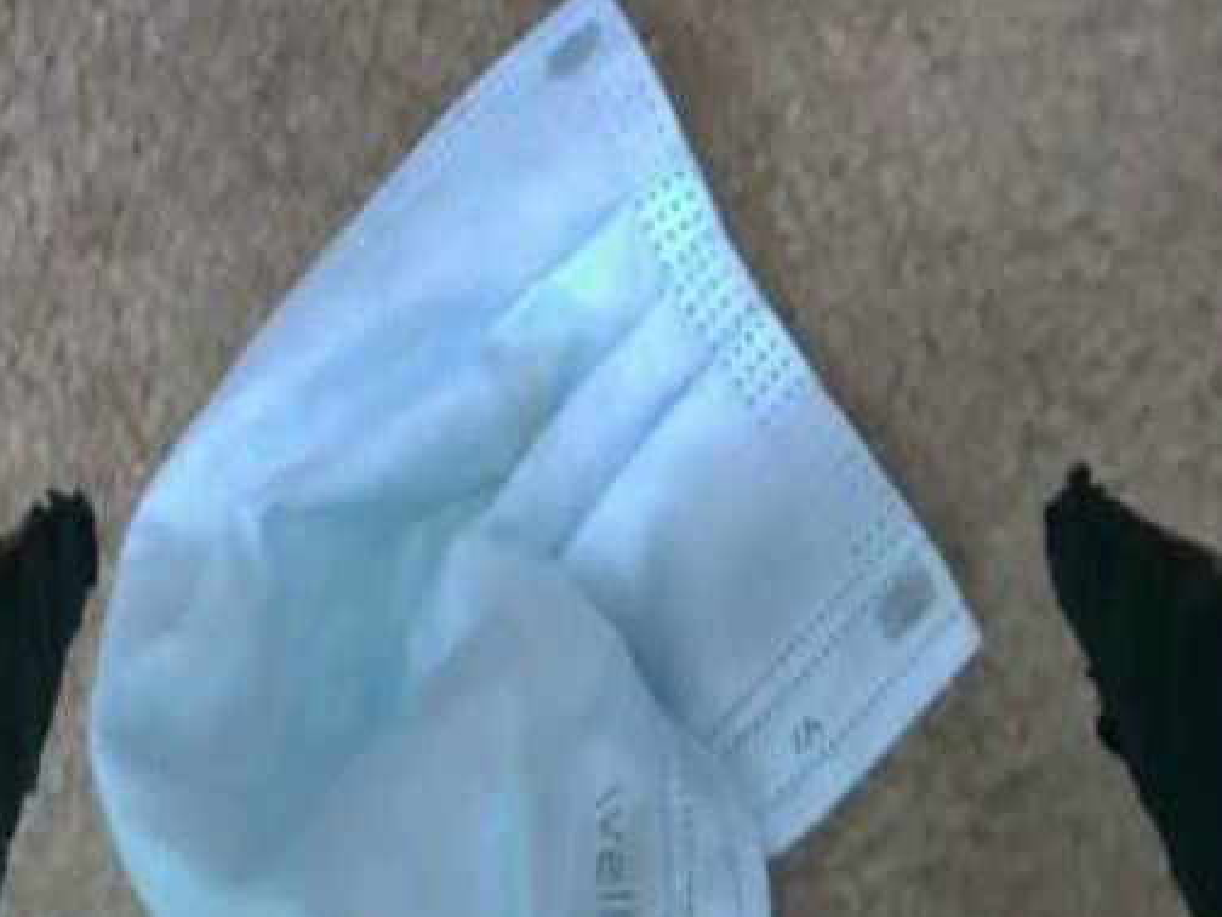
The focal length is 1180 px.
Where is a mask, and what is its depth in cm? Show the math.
Location: (524, 605)
Endpoints: (138, 892), (874, 461)
Size in the image = √((874 − 138)² + (892 − 461)²) = 853 px
True size ≈ 10.1 cm
Depth = focal length × true size ÷ size in the image = 1180 × 10.1 ÷ 853 = 14.0 cm
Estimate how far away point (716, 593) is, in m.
0.157
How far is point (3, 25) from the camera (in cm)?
18.9
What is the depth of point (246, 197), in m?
0.179
